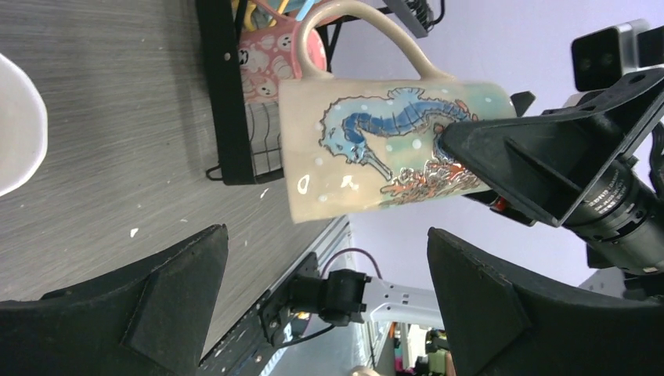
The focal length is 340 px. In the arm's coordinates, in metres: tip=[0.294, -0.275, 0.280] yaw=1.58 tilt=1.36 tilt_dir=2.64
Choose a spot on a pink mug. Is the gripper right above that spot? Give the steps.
Pink mug: at (268, 60)
Spot straight below the gripper: (7, 234)
Gap right in the image ~ 0.160 m
Gap up in the image ~ 0.195 m
Image right, in the arm's axes = (cos(yaw), sin(yaw)) = (cos(1.58), sin(1.58)) = (-0.009, 1.000)
Image up, in the arm's axes = (-sin(yaw), cos(yaw)) = (-1.000, -0.009)
Move = gap right * image right + gap up * image up = 0.160 * (-0.009, 1.000) + 0.195 * (-1.000, -0.009) = (-0.196, 0.158) m
New position = tip + move = (0.294, -0.275) + (-0.196, 0.158) = (0.098, -0.117) m
Length of the move = sqrt((-0.196)**2 + 0.158**2) = 0.252 m
Lined up (within 0.02 m)? 0.252 >= 0.02, so no
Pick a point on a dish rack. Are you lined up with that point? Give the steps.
Dish rack: at (247, 135)
Spot straight below the gripper: (7, 234)
Gap right in the image ~ 0.176 m
Gap up in the image ~ 0.117 m
Image right, in the arm's axes = (cos(yaw), sin(yaw)) = (cos(1.58), sin(1.58)) = (-0.009, 1.000)
Image up, in the arm's axes = (-sin(yaw), cos(yaw)) = (-1.000, -0.009)
Move = gap right * image right + gap up * image up = 0.176 * (-0.009, 1.000) + 0.117 * (-1.000, -0.009) = (-0.119, 0.175) m
New position = tip + move = (0.294, -0.275) + (-0.119, 0.175) = (0.175, -0.100) m
Length of the move = sqrt((-0.119)**2 + 0.175**2) = 0.212 m
Lined up (within 0.02 m)? 0.212 >= 0.02, so no
